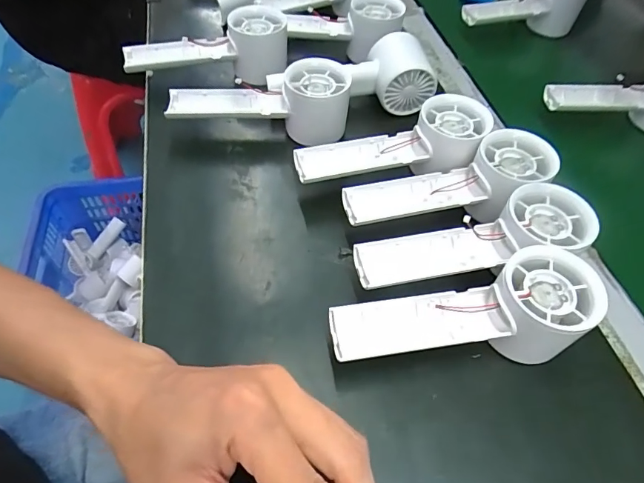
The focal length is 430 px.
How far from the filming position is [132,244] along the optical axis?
1.078 metres

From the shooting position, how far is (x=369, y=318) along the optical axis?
26.9 centimetres

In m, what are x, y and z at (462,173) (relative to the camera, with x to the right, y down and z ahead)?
(0.111, -0.054, 0.343)

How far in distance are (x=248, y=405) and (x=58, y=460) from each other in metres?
0.281

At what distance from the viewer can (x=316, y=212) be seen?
0.362 m

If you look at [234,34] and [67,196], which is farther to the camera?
[67,196]

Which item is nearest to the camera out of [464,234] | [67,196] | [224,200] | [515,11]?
[464,234]

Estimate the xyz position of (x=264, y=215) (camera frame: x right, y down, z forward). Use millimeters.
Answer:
(-46, -21, 346)

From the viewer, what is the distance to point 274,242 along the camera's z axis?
33.2 centimetres

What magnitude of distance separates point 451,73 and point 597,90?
0.478 ft

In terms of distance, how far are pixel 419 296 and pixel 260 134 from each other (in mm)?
235

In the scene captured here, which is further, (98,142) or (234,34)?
(98,142)

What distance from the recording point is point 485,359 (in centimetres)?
28.0

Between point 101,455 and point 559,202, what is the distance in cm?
40.4

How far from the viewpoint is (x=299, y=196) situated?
377 mm

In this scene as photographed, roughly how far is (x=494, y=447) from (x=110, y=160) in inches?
44.77

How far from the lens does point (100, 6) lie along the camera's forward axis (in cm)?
72.1

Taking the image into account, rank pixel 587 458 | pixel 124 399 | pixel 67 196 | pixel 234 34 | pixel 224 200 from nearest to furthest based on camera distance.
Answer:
pixel 124 399, pixel 587 458, pixel 224 200, pixel 234 34, pixel 67 196

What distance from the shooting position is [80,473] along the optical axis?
34.5 centimetres

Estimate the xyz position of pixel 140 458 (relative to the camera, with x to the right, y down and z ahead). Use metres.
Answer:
(-0.075, 0.090, 0.180)

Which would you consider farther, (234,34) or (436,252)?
(234,34)

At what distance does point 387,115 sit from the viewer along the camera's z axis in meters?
0.433

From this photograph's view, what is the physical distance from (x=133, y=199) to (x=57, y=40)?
14.03 inches
